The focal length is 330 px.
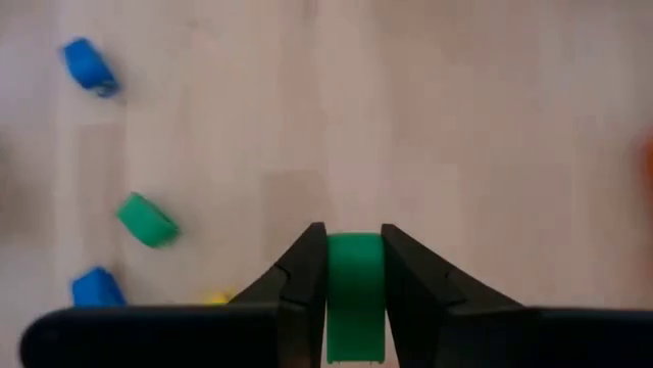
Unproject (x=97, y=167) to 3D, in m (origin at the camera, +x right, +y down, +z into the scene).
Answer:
(-0.157, -0.012, 0.227)

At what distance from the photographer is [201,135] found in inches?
9.13

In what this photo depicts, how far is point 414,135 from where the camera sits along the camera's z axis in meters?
0.24

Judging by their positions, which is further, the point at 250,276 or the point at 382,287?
the point at 250,276

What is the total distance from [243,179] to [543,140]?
218mm

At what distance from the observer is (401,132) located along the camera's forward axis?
23.6 centimetres

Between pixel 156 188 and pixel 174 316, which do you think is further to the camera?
pixel 156 188

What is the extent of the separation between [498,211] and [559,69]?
0.392 ft

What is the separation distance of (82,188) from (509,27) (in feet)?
1.09

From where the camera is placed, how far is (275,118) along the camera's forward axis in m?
0.23

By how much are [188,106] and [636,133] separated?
1.075 feet

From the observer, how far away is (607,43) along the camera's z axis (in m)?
0.25

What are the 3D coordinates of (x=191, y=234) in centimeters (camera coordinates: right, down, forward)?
(-9.0, 3.4, 22.4)

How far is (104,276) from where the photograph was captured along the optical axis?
0.21 metres

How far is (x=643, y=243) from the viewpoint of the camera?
9.17 inches

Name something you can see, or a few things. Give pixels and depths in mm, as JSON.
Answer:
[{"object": "small green stapler", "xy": [355, 291], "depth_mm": 88}]

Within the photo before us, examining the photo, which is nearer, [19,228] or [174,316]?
[174,316]

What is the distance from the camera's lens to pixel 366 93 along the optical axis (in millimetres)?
239
